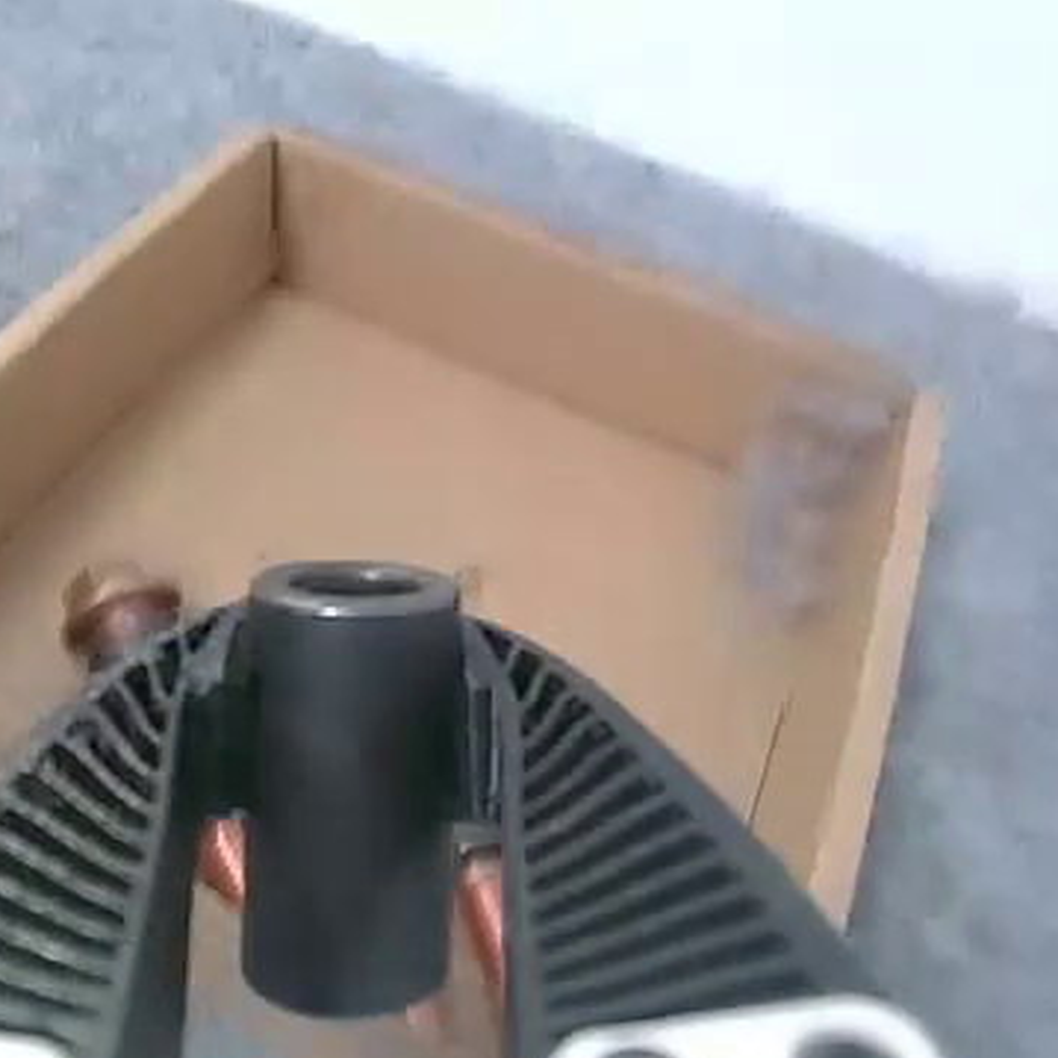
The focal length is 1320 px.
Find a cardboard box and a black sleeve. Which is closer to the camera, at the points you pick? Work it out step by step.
Cardboard box: at (584, 328), depth ≈ 27.6 cm
Black sleeve: at (346, 797), depth ≈ 10.6 cm
Depths: 10.6 < 27.6
Closer: black sleeve
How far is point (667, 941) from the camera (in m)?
0.080
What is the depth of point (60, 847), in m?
0.086
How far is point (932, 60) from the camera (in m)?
0.339
